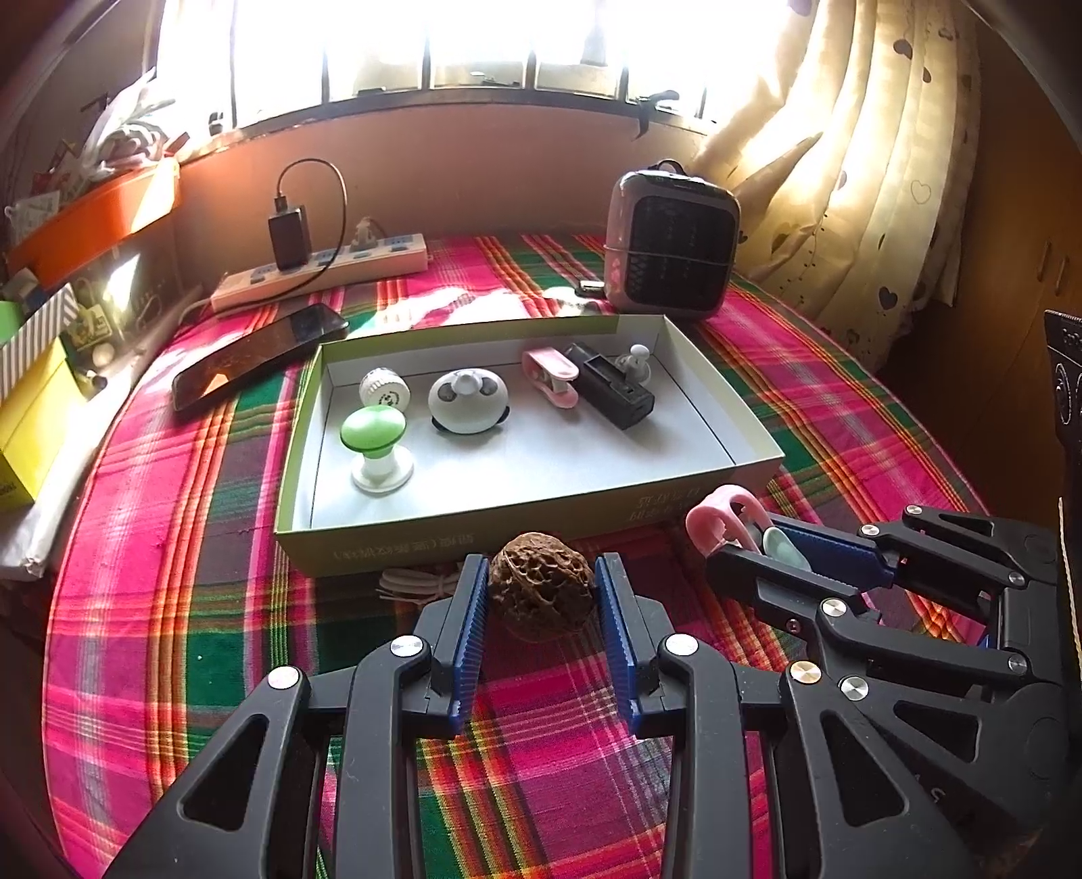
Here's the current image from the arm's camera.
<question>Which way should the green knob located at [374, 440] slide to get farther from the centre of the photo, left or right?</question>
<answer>Left</answer>
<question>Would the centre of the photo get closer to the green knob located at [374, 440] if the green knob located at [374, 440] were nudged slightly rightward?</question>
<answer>Yes</answer>
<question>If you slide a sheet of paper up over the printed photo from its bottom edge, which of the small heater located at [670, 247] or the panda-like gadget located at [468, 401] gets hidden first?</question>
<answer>The panda-like gadget</answer>
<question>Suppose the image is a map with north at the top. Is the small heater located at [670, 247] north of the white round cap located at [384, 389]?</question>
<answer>Yes</answer>
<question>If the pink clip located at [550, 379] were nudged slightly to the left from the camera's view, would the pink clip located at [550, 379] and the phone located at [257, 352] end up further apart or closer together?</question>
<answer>Closer together</answer>
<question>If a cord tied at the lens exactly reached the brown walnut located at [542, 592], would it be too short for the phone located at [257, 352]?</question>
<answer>Yes</answer>
